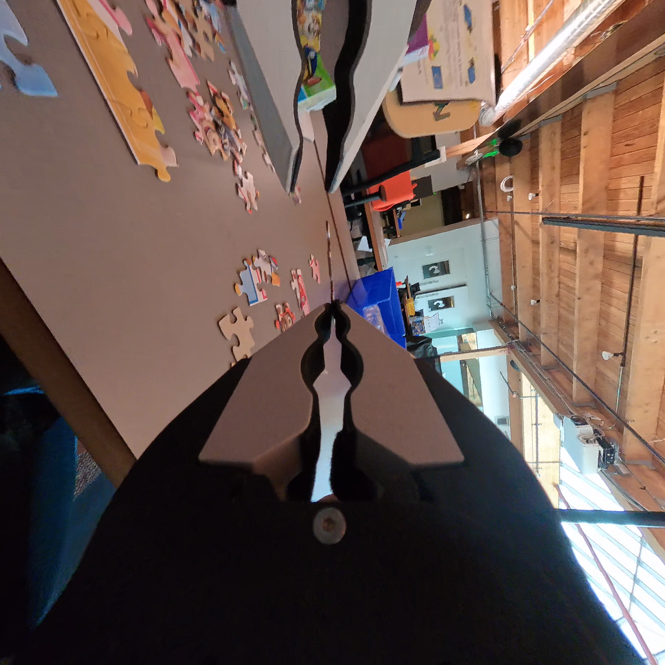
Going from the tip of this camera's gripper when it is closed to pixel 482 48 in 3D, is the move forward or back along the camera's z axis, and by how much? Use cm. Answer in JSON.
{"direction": "forward", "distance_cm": 33.8}

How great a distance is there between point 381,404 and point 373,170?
166.3cm

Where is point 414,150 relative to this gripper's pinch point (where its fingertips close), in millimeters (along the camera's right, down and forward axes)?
(384, -838, 1152)

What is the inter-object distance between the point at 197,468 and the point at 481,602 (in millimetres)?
57

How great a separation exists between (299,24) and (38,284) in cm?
42.8

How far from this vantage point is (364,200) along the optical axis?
1.671m

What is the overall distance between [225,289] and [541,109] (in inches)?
200.64

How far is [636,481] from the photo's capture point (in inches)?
140.74

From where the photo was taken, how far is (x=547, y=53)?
3.096 meters

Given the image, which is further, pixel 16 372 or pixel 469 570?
pixel 16 372

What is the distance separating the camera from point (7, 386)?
31.9 cm

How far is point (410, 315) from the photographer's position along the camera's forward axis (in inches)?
183.37

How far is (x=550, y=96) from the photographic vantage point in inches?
120.71

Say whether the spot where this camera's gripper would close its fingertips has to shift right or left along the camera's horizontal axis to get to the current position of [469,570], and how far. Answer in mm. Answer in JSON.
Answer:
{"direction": "right", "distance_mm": 21}

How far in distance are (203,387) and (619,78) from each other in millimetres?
5312

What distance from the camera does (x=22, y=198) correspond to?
11.8 cm

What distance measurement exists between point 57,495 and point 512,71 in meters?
7.306

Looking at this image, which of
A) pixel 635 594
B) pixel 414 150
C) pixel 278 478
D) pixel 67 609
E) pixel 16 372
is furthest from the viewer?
pixel 635 594

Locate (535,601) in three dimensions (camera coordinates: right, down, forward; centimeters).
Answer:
(3.0, 4.0, 4.1)

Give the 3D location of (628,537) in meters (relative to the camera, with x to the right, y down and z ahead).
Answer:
(4.874, 3.364, 4.589)

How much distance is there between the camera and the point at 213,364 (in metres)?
0.208

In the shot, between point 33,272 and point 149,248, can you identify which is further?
point 149,248

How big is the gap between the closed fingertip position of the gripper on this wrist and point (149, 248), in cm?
12.1

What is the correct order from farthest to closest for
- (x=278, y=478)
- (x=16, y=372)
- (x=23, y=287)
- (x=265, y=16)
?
1. (x=16, y=372)
2. (x=23, y=287)
3. (x=265, y=16)
4. (x=278, y=478)

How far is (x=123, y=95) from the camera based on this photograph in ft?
0.561

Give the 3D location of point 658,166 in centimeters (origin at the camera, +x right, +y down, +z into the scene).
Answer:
(306.8, -155.8, 262.2)
